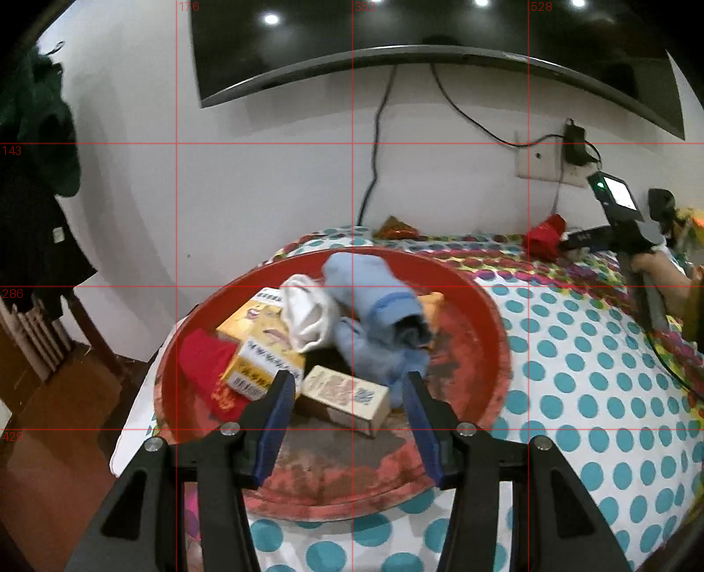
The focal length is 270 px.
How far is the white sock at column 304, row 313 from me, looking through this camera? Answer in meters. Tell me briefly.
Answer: 0.217 meters or so.
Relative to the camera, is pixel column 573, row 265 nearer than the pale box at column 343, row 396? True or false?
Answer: False
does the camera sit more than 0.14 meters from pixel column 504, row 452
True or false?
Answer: False
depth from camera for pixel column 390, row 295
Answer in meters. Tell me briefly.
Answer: Depth: 0.176 meters.
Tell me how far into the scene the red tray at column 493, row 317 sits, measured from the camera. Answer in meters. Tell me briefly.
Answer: Looks like 0.212 meters.
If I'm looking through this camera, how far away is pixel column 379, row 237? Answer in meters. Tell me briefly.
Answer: That's 0.481 meters.
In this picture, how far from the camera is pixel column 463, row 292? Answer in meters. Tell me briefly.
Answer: Estimated at 0.269 meters.
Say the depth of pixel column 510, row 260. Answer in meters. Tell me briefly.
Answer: 0.364 meters, roughly.
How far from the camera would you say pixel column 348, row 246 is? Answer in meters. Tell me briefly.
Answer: About 0.374 meters.
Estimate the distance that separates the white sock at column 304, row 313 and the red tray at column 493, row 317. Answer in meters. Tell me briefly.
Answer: I get 0.163 meters.
